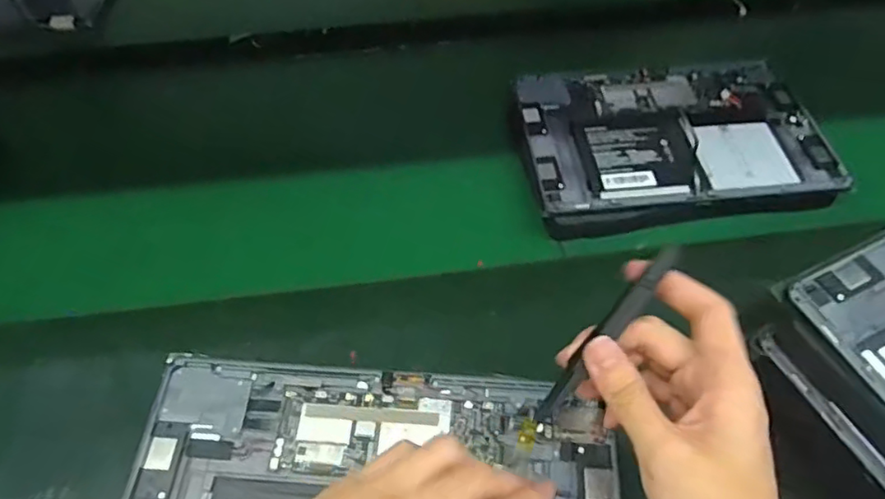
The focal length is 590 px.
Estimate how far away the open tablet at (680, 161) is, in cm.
51.2
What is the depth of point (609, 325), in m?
0.29
